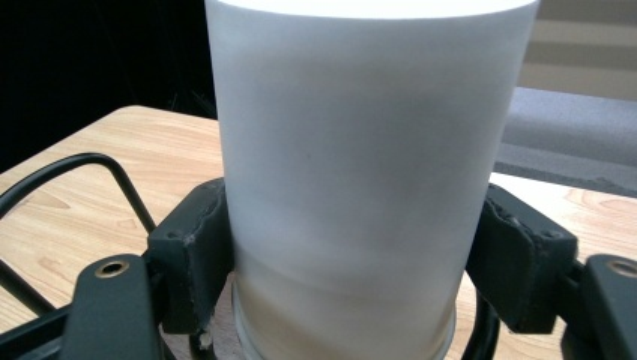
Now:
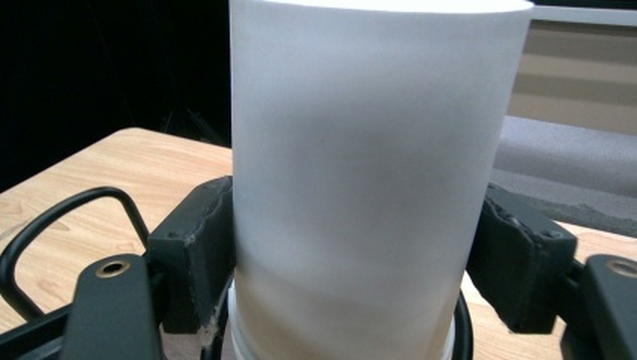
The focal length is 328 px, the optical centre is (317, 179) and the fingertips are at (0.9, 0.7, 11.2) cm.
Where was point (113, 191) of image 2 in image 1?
[103, 158]
